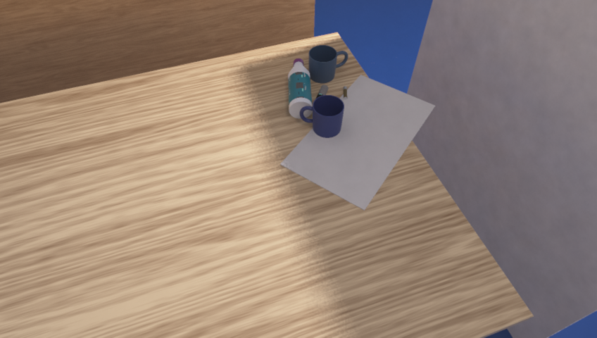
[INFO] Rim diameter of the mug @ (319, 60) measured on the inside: 7 centimeters
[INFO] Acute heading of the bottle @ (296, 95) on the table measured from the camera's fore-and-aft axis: 2°
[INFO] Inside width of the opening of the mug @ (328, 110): 7 centimeters
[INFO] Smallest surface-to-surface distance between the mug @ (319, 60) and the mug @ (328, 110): 13 centimeters
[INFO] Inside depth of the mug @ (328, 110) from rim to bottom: 7 centimeters
